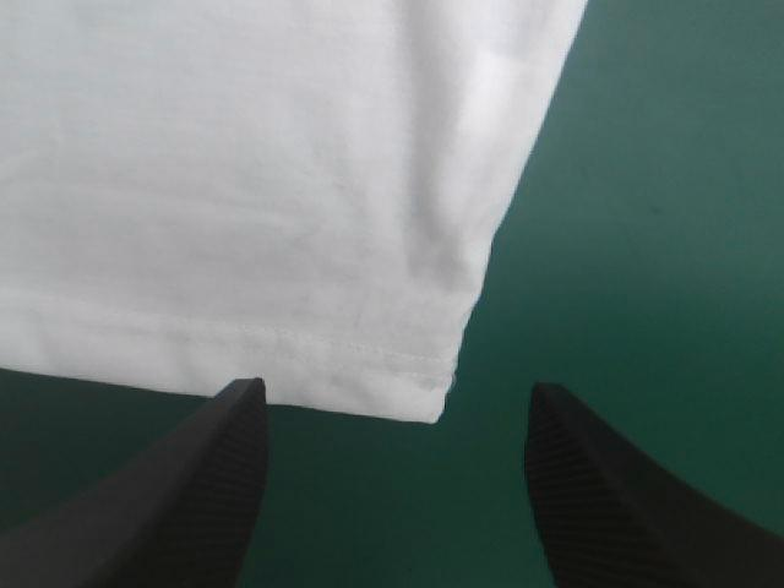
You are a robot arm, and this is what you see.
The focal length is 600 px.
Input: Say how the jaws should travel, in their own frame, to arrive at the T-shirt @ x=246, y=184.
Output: 38 millimetres left, then 39 millimetres up, then 46 millimetres forward
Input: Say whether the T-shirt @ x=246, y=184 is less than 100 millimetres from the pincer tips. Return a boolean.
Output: true
